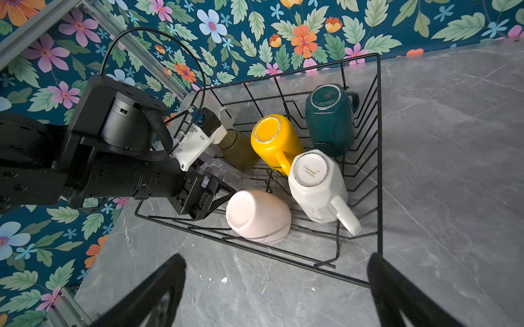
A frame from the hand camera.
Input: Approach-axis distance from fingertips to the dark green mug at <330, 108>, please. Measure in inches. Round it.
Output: It's 8 inches.
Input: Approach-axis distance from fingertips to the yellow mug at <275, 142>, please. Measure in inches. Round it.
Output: It's 9 inches.
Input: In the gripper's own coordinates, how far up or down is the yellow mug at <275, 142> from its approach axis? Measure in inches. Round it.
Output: Move the gripper 1 inch down.
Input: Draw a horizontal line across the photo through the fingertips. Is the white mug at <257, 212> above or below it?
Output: In the photo, the white mug at <257, 212> is above the fingertips.
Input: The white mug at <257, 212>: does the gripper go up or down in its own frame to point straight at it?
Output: The gripper should go down.
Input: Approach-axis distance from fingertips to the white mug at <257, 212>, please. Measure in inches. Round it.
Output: It's 5 inches.
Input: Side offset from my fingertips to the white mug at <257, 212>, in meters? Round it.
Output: 0.02 meters to the left, roughly.
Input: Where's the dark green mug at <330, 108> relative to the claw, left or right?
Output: Should be right.
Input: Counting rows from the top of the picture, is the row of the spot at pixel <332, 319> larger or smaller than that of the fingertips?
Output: The row number is larger for the spot at pixel <332, 319>.
